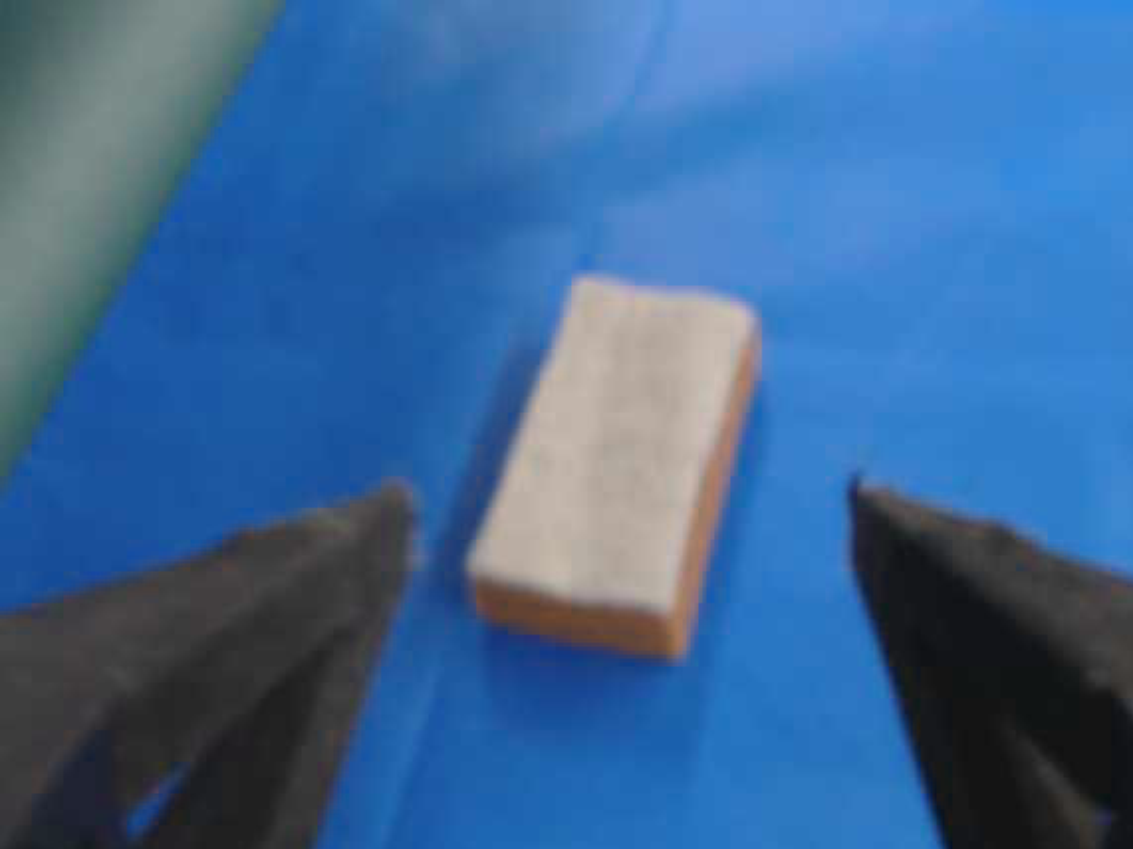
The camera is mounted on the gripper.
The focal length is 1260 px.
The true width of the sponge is 0.063 m.
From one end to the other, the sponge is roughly 0.108 m.
